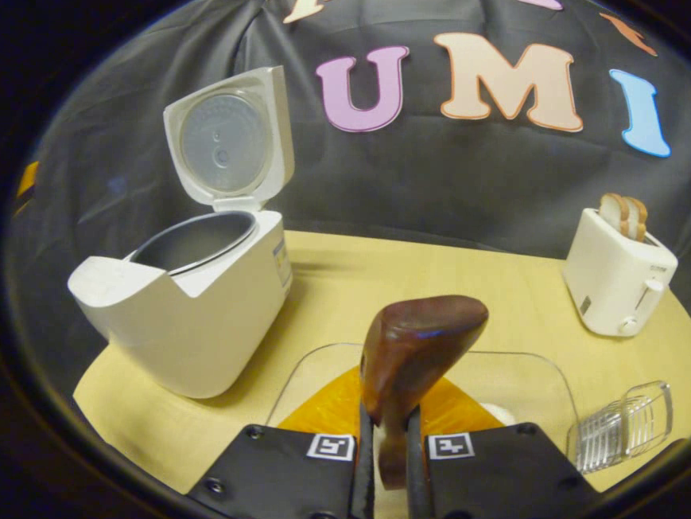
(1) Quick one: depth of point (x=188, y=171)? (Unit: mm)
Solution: 358 millimetres
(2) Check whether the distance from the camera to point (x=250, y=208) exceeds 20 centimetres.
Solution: yes
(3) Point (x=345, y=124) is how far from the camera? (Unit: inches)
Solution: 24.3 inches
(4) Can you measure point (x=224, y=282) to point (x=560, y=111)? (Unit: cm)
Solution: 77.2 centimetres
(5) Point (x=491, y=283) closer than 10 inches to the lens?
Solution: no
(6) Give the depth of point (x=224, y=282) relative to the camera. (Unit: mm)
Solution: 236 millimetres
